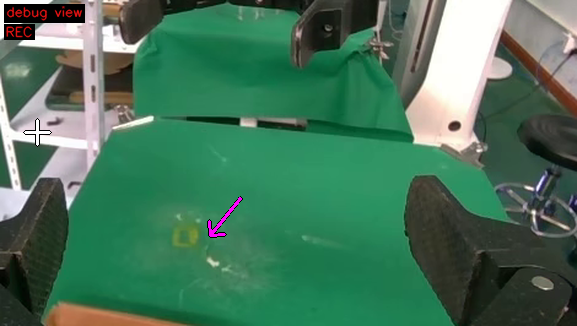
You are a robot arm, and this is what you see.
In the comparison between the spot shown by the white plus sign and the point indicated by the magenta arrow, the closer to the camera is the point indicated by the magenta arrow.
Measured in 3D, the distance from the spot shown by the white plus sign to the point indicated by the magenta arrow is 1.15 m.
